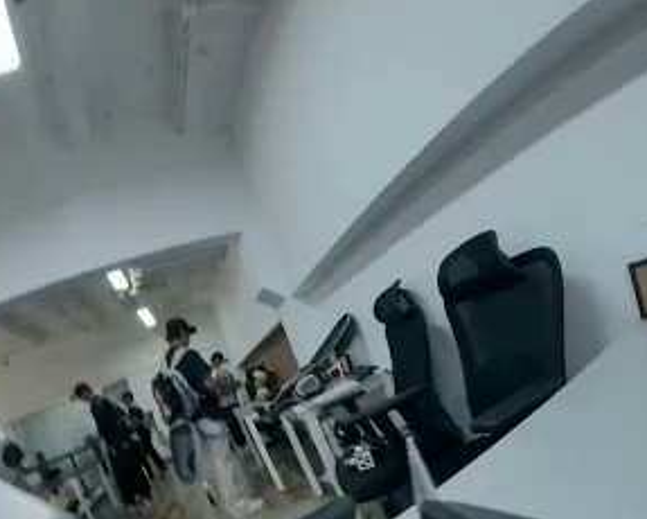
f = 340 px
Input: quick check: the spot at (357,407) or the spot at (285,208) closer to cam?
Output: spot at (357,407)
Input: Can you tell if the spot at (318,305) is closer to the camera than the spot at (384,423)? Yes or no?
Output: No
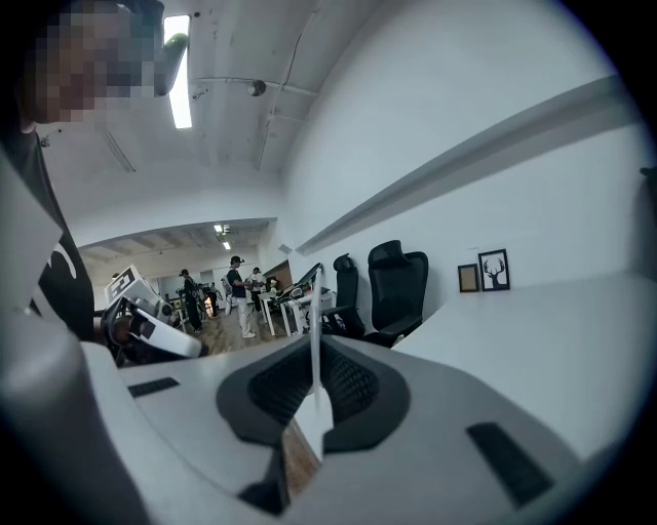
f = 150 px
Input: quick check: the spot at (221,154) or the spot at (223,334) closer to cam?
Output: spot at (221,154)
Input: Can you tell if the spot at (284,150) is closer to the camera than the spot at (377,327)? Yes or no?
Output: No
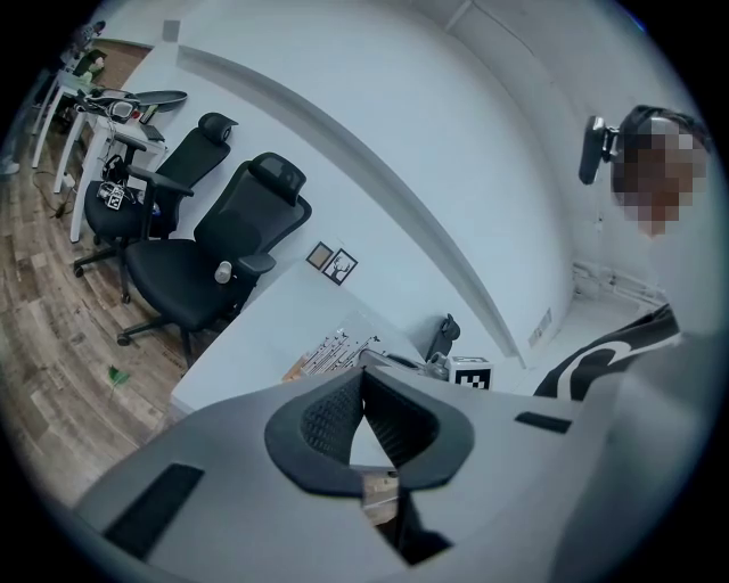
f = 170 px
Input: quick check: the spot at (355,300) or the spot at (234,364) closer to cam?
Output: spot at (234,364)
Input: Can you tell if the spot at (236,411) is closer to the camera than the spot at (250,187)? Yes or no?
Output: Yes
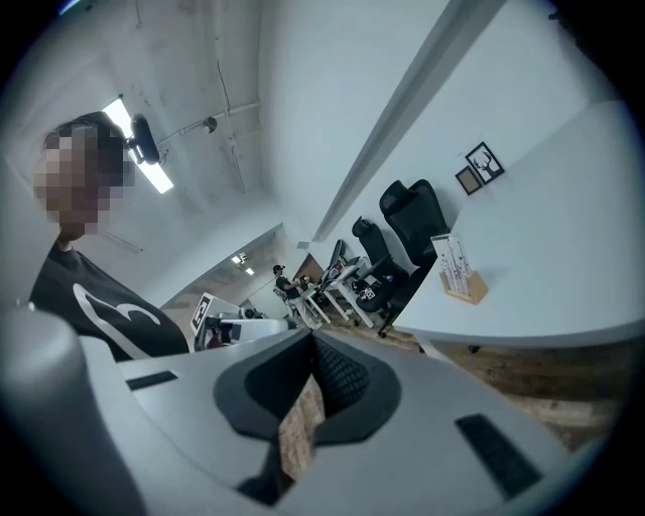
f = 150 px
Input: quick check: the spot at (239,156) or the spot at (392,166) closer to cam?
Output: spot at (392,166)
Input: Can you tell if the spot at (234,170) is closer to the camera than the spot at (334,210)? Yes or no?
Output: No
